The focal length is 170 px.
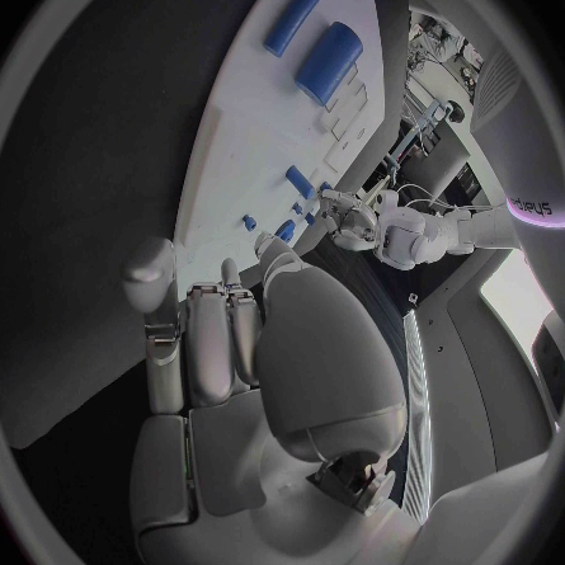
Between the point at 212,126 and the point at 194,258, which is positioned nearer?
the point at 212,126

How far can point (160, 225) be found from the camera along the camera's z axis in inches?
5.08

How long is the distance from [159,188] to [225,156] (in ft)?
0.185

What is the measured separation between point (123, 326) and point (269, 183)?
23.5 cm

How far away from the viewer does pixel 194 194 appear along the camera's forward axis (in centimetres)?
11.7

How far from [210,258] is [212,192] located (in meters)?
0.103

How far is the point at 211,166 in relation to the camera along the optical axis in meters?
0.109

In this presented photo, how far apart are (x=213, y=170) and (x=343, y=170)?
33.9cm

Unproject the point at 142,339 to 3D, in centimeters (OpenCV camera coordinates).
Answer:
(-22.2, 7.2, 21.1)

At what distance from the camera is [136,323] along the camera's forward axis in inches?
7.00

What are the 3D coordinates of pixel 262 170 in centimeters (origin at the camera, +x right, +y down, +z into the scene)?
(-2.0, -8.9, 15.6)

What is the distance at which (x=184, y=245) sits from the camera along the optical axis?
0.471 feet

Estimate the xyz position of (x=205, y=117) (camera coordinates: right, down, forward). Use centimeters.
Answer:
(-5.2, -9.2, 9.0)

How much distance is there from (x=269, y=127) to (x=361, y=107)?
0.486ft

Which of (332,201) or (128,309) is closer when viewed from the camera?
(128,309)

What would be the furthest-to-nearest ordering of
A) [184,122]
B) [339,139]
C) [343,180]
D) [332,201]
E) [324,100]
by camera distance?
1. [343,180]
2. [332,201]
3. [339,139]
4. [324,100]
5. [184,122]

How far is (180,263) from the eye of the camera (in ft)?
0.573

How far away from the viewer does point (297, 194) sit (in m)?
0.287

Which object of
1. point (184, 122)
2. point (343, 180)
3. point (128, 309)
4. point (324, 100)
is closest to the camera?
point (184, 122)

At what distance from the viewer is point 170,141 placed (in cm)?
8.9

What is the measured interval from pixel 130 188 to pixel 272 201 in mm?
162

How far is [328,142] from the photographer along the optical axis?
0.747 feet

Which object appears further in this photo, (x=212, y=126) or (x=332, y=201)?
(x=332, y=201)
